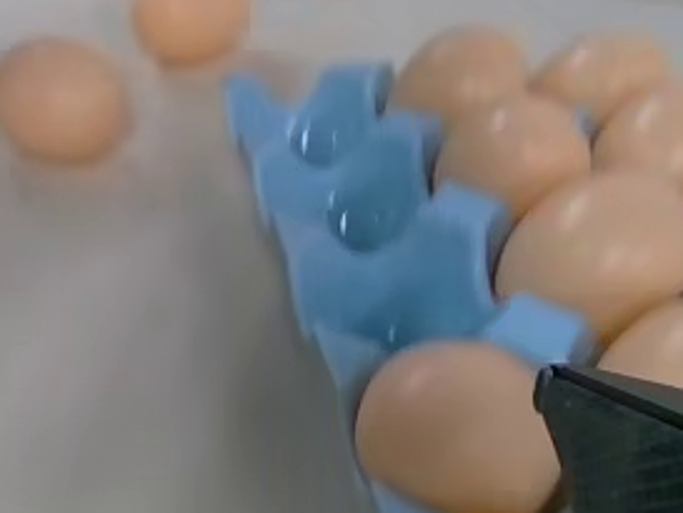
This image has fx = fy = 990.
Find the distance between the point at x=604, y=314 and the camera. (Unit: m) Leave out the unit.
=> 0.251
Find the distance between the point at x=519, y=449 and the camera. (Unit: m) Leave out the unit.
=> 0.210
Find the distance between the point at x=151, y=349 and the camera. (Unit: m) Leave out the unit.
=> 0.268
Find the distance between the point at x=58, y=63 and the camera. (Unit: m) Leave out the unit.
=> 0.324
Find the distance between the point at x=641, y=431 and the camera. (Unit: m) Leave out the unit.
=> 0.091
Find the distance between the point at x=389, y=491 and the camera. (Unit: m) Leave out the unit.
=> 0.205
